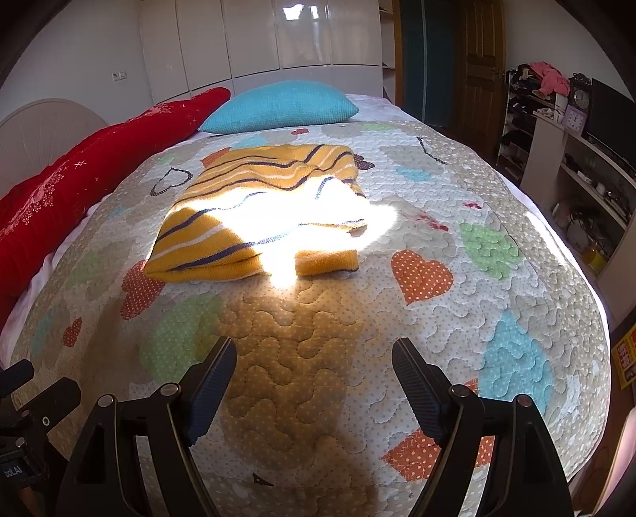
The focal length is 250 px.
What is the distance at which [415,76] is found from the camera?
206.4 centimetres

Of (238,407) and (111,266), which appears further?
(111,266)

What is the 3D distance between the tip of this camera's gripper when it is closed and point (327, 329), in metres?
0.046

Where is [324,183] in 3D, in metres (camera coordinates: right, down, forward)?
(0.007, -0.066, 0.171)

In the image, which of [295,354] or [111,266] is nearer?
[295,354]

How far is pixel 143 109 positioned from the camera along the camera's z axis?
1.431m

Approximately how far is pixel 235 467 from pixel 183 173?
1.771 ft

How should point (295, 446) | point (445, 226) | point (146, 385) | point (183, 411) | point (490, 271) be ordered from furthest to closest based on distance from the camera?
point (445, 226), point (490, 271), point (146, 385), point (295, 446), point (183, 411)

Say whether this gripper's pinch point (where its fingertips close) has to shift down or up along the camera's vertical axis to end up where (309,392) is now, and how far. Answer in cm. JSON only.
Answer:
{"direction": "down", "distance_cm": 4.0}

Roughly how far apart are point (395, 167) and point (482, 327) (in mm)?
286

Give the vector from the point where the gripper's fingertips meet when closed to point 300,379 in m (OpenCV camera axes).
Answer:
(-0.010, 0.033, 0.022)

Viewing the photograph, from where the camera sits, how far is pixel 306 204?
0.578ft

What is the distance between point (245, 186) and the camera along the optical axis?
200 millimetres

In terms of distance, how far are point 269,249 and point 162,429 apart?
154 millimetres

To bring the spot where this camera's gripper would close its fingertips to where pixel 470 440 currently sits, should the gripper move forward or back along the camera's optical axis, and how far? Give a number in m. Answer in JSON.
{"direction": "back", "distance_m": 0.083}

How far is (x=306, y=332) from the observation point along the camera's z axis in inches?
6.86

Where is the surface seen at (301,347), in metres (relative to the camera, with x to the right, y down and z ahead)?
(-0.008, 0.052, 0.167)

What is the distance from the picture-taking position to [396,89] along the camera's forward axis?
80.28 inches

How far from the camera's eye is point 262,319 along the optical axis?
18.3cm

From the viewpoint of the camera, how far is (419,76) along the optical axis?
2.057 meters

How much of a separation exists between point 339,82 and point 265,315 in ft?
7.069

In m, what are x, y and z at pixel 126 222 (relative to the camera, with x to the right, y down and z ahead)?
(-0.342, -0.094, 0.341)

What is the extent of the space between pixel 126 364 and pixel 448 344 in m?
0.264

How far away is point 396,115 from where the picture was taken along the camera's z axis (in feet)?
2.293

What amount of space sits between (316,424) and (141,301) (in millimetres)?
205

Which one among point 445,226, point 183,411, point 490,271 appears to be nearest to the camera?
point 183,411

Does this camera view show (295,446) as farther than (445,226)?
No
